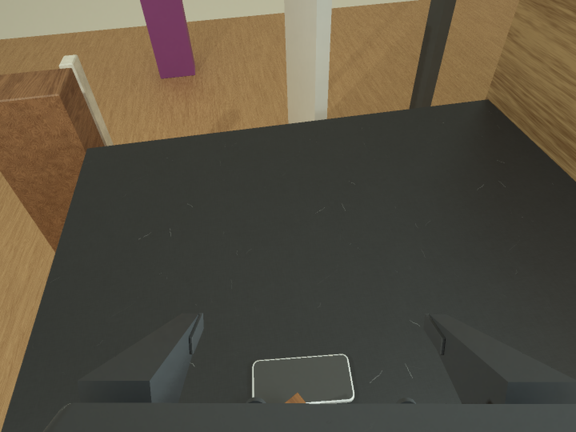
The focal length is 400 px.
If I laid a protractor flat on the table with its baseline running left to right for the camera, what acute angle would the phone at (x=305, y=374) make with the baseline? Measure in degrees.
4°
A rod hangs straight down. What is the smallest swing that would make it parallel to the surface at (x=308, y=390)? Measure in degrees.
90°
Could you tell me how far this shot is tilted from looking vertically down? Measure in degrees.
45°
